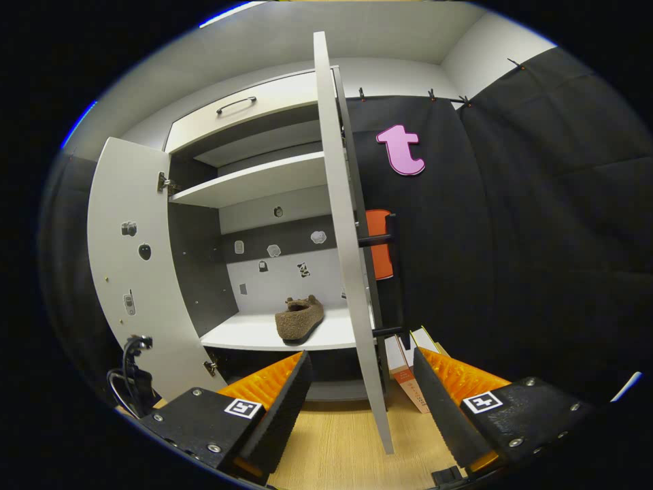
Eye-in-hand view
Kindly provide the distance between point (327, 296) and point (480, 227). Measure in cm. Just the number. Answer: 76.0
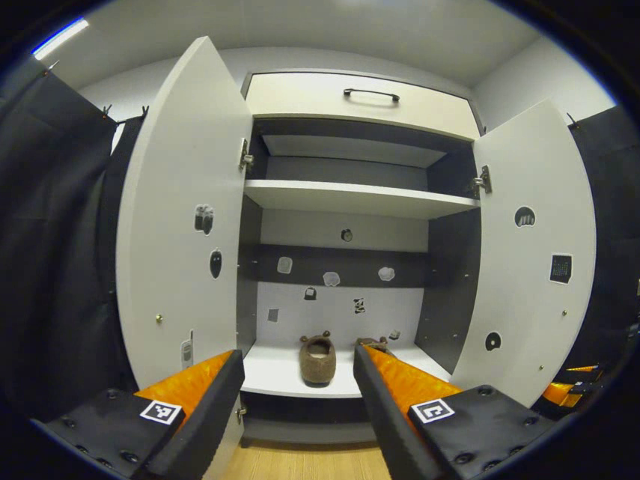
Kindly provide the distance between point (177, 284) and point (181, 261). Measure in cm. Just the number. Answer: 2.8
